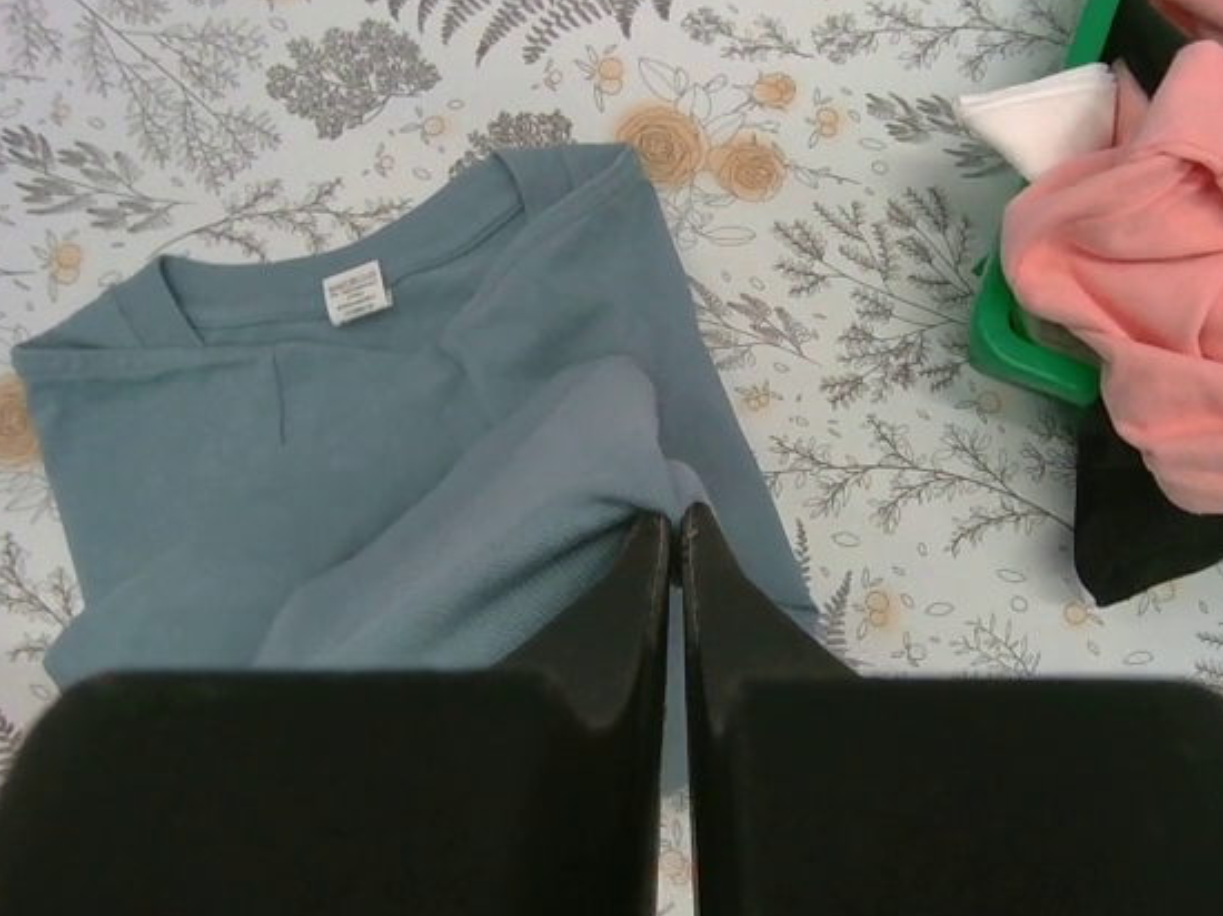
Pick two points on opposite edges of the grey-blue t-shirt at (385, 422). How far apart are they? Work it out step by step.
Physical span ≈ 27.3 cm
Edge pixels: (48, 467), (718, 378)
Span in the image = sqrt((718 - 48)^2 + (467 - 378)^2) = 676 px
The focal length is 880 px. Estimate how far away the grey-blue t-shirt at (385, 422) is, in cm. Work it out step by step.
Distance = focal length * physical span / span in the image = 880 * 27.3 / 676 = 35.5 cm
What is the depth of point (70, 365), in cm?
34.8
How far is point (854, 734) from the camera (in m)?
0.033
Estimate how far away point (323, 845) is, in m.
0.030
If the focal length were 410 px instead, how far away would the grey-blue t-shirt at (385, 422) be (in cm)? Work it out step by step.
Distance = focal length * physical span / span in the image = 410 * 27.3 / 676 = 16.6 cm
